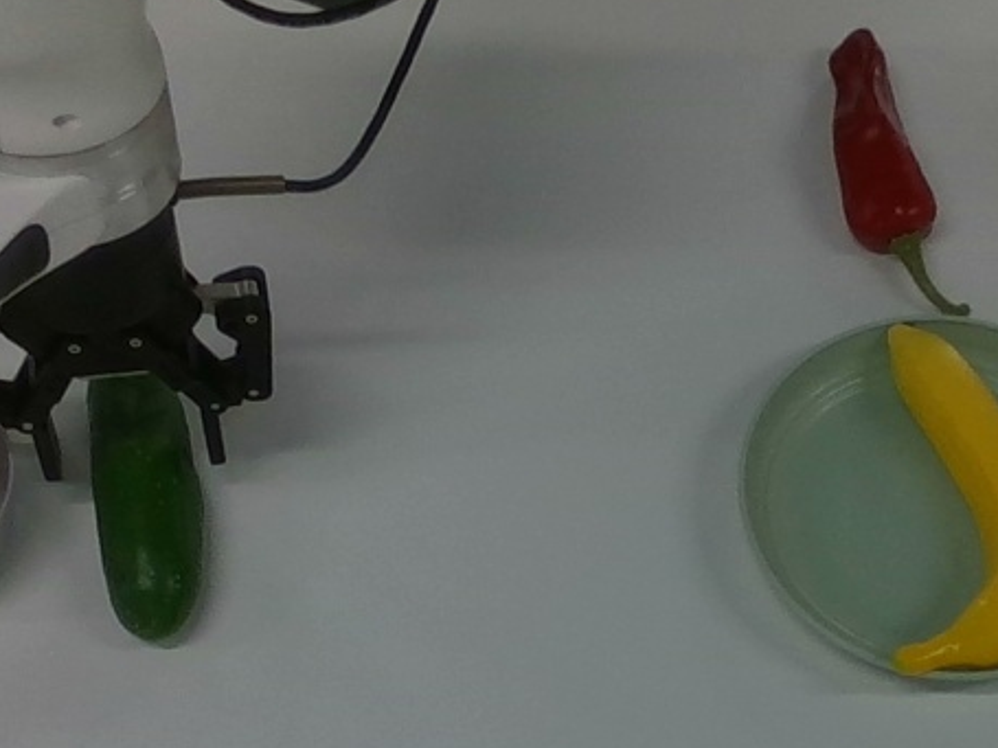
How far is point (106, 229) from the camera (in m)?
0.748
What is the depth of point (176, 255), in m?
0.810
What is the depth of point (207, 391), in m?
0.879
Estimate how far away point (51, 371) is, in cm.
84.2
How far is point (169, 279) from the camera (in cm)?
80.8
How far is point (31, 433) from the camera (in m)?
0.886
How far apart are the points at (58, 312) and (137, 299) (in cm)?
3.2
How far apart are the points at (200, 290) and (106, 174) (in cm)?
11.8
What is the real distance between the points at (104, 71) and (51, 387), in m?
0.188
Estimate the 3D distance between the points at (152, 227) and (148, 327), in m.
0.069
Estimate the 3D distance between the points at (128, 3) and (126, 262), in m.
0.119
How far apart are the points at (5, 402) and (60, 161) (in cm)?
18.2
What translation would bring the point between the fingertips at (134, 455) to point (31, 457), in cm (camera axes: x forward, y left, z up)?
-2.2, 4.2, -0.3
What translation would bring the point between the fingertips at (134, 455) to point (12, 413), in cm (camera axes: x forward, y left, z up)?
-5.0, 4.2, 1.4
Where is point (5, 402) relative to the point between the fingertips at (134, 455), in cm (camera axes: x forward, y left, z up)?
-5.4, 4.4, 1.8
